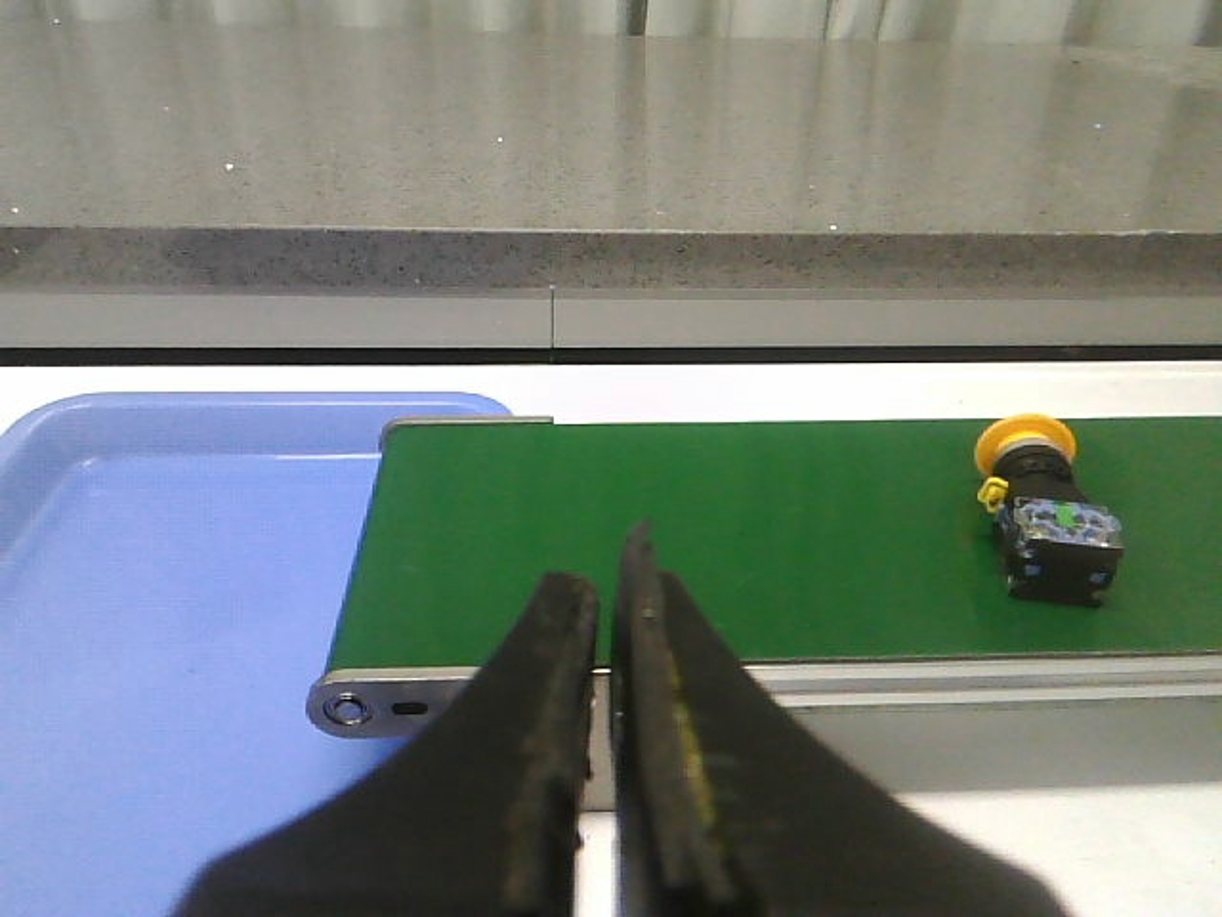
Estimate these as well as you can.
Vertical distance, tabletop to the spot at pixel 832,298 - 4.7 cm
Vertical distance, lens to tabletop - 31.4 cm
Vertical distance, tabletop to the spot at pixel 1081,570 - 9.0 cm
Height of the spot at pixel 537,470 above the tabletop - 6.9 cm
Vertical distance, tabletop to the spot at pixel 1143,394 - 0.0 cm
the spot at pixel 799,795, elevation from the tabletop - 25.3 cm
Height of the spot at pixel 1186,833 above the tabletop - 0.0 cm
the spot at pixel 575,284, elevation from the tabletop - 5.6 cm
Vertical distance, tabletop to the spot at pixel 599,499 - 6.9 cm
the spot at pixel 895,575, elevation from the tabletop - 7.2 cm
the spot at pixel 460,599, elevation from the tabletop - 7.0 cm
